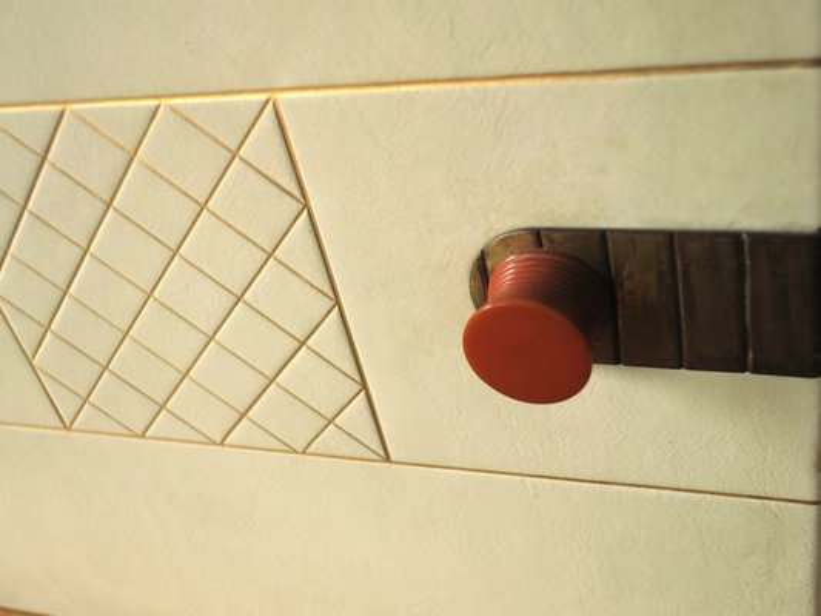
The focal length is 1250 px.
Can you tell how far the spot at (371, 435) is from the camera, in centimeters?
around 30.0cm

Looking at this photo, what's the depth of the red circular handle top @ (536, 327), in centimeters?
around 23.3cm

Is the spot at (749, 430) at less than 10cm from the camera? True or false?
false

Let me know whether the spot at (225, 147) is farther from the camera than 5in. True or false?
true

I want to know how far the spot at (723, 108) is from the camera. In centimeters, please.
around 22.7cm

